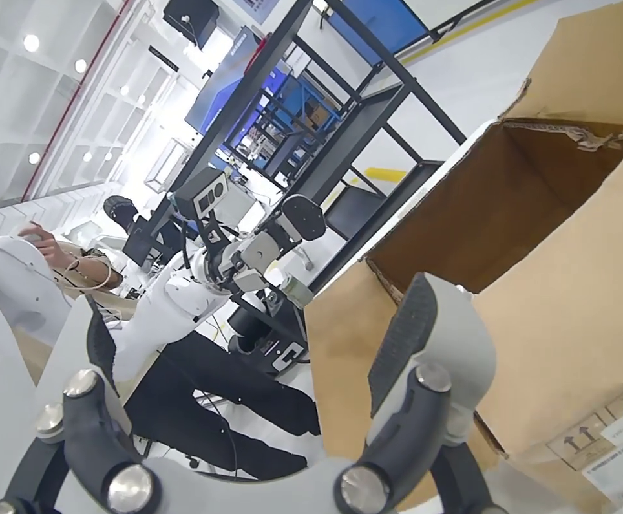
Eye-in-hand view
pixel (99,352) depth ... 8.4 cm
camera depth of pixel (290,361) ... 170.7 cm
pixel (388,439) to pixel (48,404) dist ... 8.2 cm
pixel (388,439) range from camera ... 6.7 cm
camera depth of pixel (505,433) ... 20.1 cm
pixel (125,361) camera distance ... 56.9 cm
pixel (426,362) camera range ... 8.1 cm
